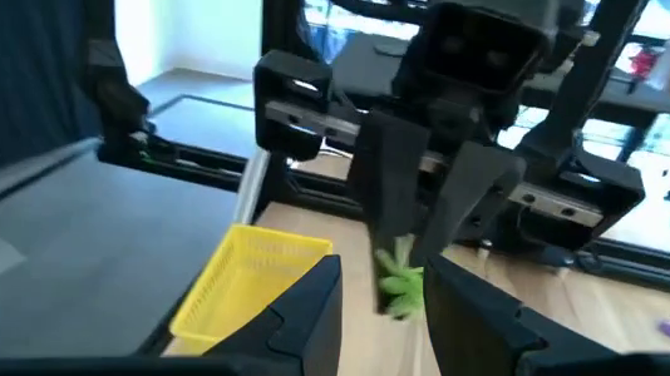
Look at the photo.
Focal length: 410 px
(1) So how far away from us is the surface at (353, 260) in this picture, in mm? No need to be exact.
Solution: 516 millimetres
(2) Tell me the distance between the surface at (47, 206) and the surface at (614, 231). [mm] No need to be exact.
Solution: 2148 millimetres
(3) depth from camera for the surface at (614, 231)
[mm] No need to be exact.
Solution: 619 millimetres
(4) the depth at the surface at (94, 164), in mm? No need to be exact.
Solution: 2231 millimetres
(5) Estimate how far from the lens the surface at (151, 41) is. [mm] No need to be exact.
Solution: 3470 millimetres
(6) Which is farther out, the surface at (345, 326) or the surface at (47, 206)?
Solution: The surface at (47, 206)
(7) I'm checking: the surface at (339, 57) further than 3000 millimetres from the camera? True or false?
Solution: False
